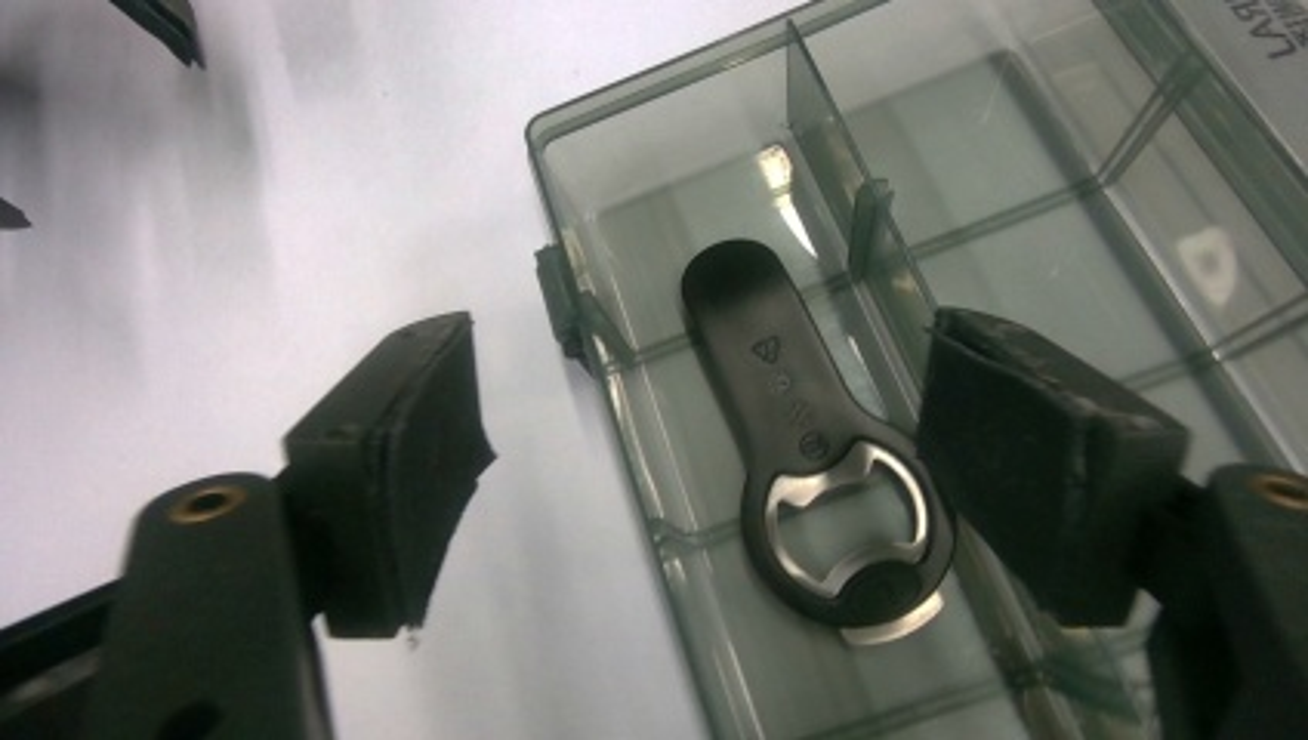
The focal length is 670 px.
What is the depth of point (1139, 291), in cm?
15.7
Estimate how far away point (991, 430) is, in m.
0.09
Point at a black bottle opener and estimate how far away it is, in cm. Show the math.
Position in the image: (815, 445)
Edge pixels: (691, 262), (905, 630)
Size in pixels = sqrt((905 - 691)**2 + (630 - 262)**2) = 426 px
Real size ~ 9.9 cm
Distance = focal length * real size / size in pixels = 670 * 9.9 / 426 = 15.6 cm
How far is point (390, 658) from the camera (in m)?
0.17
